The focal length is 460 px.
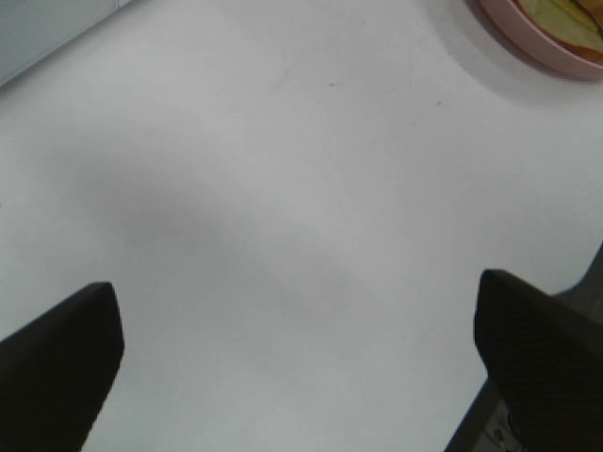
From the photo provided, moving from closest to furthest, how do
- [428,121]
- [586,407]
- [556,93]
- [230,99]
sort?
[586,407] < [230,99] < [428,121] < [556,93]

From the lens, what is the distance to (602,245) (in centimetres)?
32.8

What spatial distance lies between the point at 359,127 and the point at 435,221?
0.250 feet

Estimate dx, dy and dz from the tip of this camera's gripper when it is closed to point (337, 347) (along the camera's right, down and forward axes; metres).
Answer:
(0.021, 0.045, 0.132)

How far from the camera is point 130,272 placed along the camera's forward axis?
23.1 centimetres

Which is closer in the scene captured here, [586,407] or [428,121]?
[586,407]

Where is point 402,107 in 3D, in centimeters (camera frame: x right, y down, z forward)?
(6.8, -6.5, 30.8)

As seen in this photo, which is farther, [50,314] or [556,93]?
[556,93]

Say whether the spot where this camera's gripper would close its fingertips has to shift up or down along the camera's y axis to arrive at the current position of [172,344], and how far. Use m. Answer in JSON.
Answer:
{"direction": "down", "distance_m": 0.036}

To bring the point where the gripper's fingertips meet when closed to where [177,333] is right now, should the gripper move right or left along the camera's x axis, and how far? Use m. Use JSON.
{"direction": "left", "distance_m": 0.060}

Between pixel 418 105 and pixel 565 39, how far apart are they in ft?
0.453

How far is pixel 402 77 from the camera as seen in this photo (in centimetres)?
31.5

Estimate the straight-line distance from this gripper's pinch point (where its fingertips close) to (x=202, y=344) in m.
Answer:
0.127

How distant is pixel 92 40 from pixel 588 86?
14.03 inches

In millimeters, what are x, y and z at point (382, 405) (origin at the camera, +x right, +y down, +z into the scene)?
(45, 108, 252)

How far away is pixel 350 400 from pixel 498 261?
0.131m

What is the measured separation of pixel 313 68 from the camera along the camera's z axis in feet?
0.972

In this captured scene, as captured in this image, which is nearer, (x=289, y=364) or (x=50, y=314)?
(x=50, y=314)

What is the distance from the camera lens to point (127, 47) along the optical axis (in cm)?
26.3

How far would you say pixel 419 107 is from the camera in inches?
12.31

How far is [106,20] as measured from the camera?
26.5 cm

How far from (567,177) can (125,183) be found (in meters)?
0.297

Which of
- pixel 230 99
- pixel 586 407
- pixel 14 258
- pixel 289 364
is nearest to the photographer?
pixel 586 407

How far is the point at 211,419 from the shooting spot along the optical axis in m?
0.224

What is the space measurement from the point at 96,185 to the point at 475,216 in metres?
0.227

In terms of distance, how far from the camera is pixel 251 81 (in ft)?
0.920

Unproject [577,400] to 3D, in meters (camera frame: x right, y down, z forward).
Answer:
(0.049, 0.035, 0.083)
